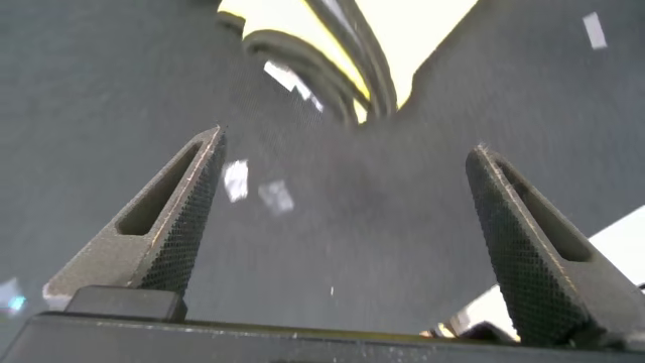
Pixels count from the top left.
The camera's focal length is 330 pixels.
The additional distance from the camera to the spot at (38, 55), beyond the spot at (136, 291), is 182 millimetres.
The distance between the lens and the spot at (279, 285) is 276 millimetres.
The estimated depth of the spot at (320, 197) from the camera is 272 millimetres.
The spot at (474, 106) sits 276 millimetres from the camera.
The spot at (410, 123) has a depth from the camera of 272 millimetres.
